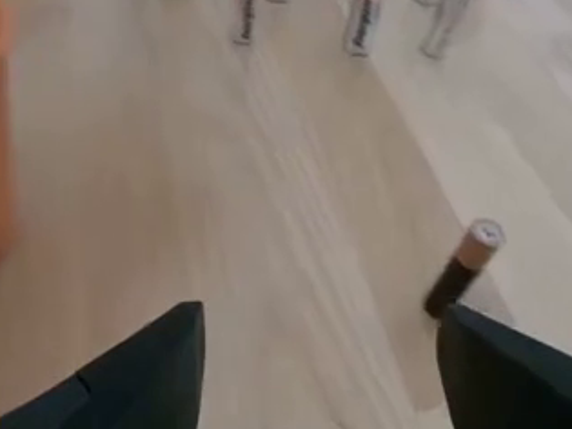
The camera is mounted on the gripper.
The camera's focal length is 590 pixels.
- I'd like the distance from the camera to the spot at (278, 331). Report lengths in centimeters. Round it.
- 19 centimeters.
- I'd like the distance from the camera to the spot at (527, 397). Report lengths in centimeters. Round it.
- 8 centimeters.
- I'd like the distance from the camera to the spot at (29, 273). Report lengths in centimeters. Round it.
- 19 centimeters.
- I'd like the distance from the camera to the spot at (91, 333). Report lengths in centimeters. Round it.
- 18 centimeters.
